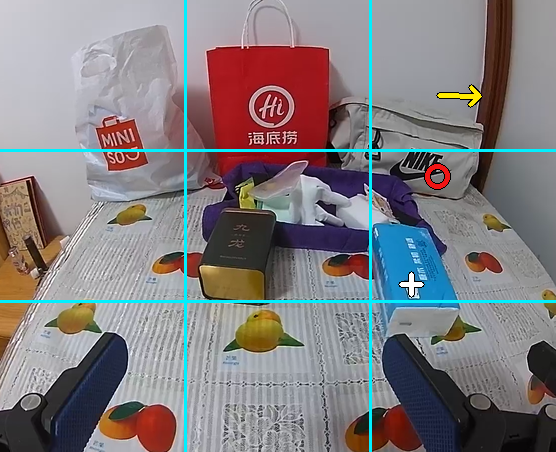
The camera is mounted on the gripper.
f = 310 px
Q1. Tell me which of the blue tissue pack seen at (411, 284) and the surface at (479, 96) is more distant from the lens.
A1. The surface at (479, 96)

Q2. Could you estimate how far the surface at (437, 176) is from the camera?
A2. 23.5 in

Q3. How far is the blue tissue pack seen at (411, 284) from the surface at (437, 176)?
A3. 14.6 in

